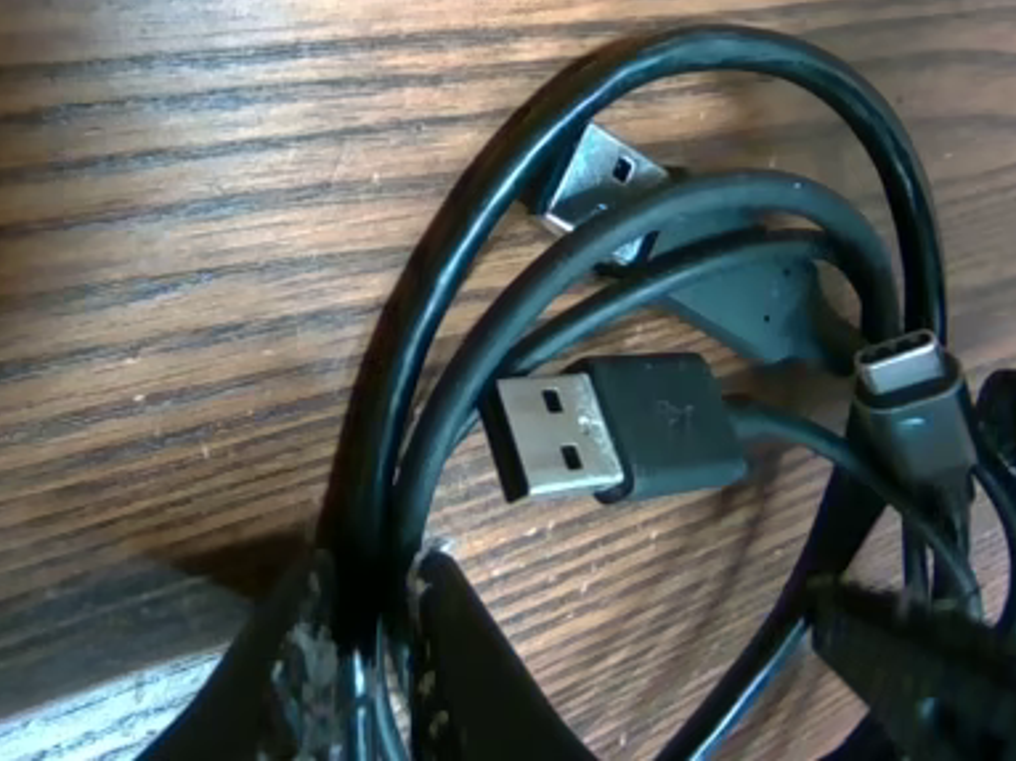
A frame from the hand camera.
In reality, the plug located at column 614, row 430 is 0.6 inches wide.
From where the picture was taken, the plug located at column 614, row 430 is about 3.6 inches away.
